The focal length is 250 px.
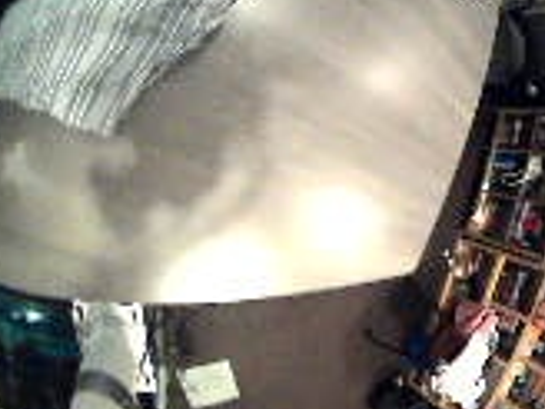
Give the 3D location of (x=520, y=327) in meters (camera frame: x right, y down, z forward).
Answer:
(1.710, 0.940, 1.053)

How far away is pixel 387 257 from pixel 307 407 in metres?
1.62

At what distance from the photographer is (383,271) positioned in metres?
0.43

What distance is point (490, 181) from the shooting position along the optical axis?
1432 mm

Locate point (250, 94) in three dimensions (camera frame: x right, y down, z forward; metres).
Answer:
(-0.035, -0.135, 0.322)

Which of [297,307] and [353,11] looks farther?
[297,307]

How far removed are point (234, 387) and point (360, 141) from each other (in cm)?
143.4

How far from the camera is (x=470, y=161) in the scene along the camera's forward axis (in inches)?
60.81

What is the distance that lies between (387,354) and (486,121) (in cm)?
217.7

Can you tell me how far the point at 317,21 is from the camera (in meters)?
0.32

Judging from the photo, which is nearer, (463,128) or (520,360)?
(463,128)

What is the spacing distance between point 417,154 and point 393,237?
0.17m

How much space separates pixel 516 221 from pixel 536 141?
0.68m

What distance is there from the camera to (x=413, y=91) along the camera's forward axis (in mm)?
378

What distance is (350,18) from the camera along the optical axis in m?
0.33

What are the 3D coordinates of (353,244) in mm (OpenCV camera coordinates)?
(132, 67, 402)

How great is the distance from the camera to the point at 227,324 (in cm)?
121.3

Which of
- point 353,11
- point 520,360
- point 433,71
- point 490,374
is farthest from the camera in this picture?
point 490,374

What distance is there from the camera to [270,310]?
1267 millimetres

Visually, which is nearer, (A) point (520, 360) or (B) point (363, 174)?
(B) point (363, 174)

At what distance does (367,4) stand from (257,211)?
1.180ft

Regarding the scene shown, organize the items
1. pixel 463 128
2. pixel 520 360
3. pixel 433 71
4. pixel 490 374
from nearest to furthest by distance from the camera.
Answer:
pixel 433 71 → pixel 463 128 → pixel 520 360 → pixel 490 374

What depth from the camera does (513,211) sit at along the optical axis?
128.7cm
